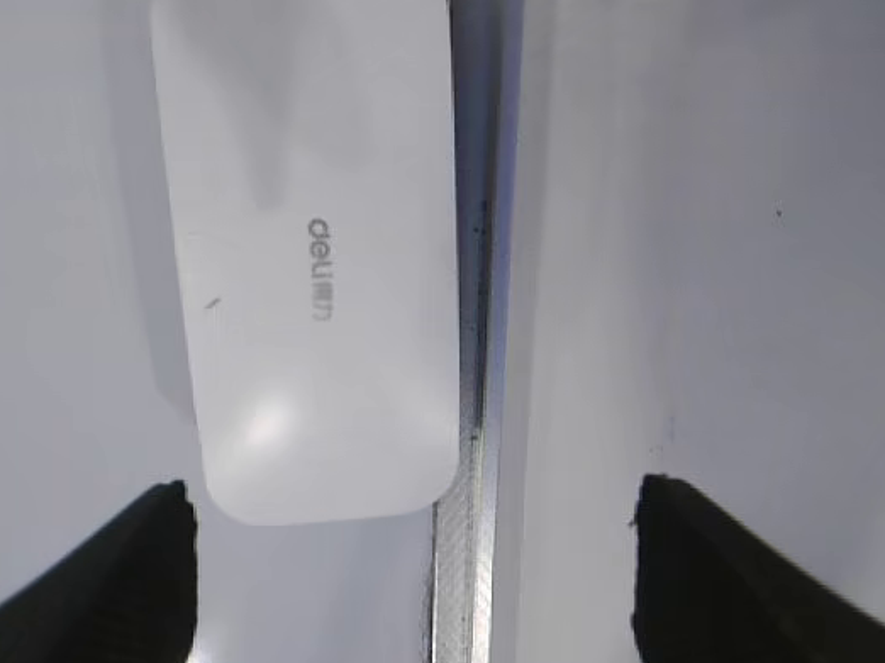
- how far should the hand go to the side and up or down to be in front of the white eraser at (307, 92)
In m, please.
- 0.020 metres to the left / 0.053 metres up.
